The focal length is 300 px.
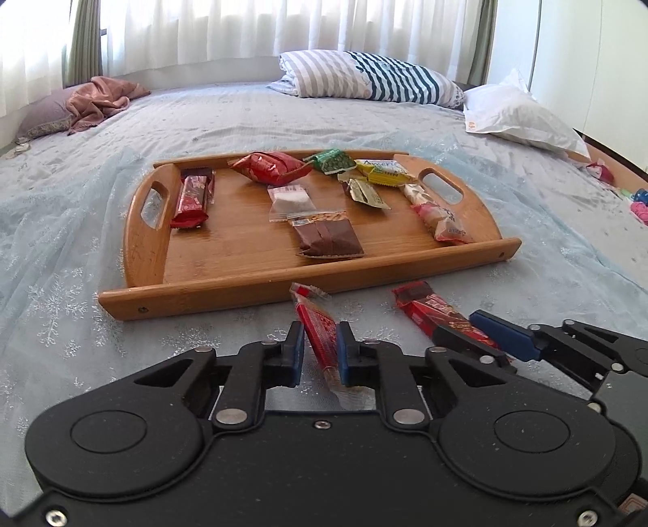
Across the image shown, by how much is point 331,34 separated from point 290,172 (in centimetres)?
150.1

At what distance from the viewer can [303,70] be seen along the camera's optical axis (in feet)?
3.380

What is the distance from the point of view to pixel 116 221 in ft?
0.862

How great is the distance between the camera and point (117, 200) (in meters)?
0.292

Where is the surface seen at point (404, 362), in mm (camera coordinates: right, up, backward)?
(26, -33, -88)

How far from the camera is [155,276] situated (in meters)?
0.206

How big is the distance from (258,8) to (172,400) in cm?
173.8

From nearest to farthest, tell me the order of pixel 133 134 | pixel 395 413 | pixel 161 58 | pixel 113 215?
1. pixel 395 413
2. pixel 113 215
3. pixel 133 134
4. pixel 161 58

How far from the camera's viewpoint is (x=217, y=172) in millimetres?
364

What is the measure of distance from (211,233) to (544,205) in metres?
0.506

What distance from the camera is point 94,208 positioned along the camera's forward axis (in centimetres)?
26.7

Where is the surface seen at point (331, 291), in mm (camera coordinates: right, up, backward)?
(6, -26, -219)

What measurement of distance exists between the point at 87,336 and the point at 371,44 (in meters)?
1.819

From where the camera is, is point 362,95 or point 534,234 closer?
point 534,234

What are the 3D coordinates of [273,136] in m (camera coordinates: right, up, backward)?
(-0.091, 0.222, -0.531)

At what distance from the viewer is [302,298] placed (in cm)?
17.4

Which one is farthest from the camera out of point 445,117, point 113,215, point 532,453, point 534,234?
point 445,117

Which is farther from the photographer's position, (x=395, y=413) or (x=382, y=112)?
(x=382, y=112)

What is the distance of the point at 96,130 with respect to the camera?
1.989 ft

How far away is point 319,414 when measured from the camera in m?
0.062

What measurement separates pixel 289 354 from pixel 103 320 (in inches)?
6.34

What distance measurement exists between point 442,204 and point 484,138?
26.78 inches

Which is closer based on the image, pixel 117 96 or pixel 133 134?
pixel 133 134
